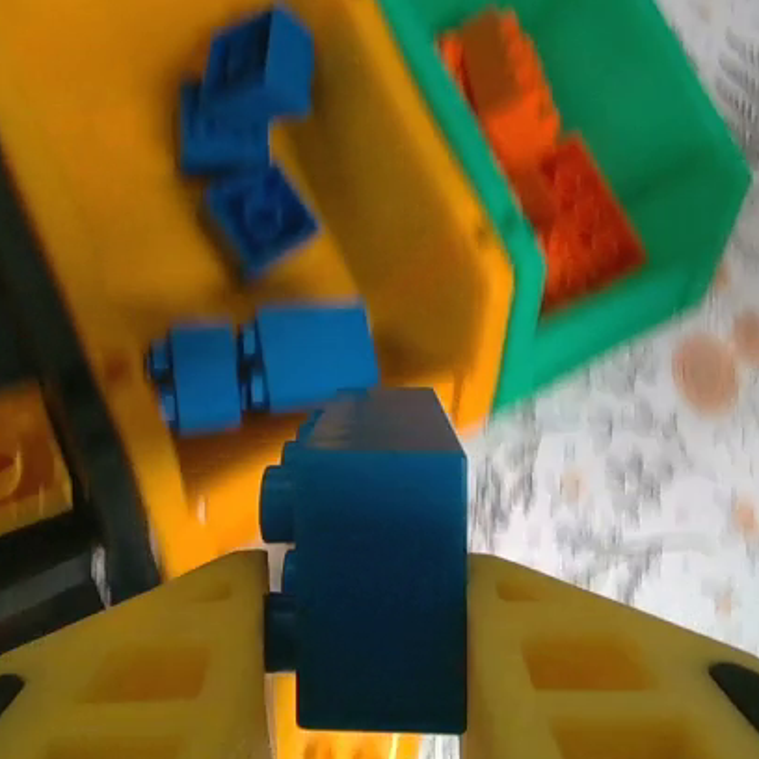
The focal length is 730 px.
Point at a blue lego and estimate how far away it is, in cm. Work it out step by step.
Position in the image: (372, 547)
Opposite edges: (281, 561), (466, 561)
Apparent size = 466 - 281 = 185 px
True size ≈ 2.1 cm
Distance = focal length * true size / apparent size = 730 * 2.1 / 185 = 8.3 cm
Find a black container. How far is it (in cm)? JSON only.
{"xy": [26, 343], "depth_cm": 18.2}
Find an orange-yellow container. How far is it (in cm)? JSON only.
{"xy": [121, 45], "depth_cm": 24.2}
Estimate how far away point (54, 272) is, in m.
0.172
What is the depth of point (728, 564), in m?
0.317
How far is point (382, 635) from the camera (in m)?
0.079
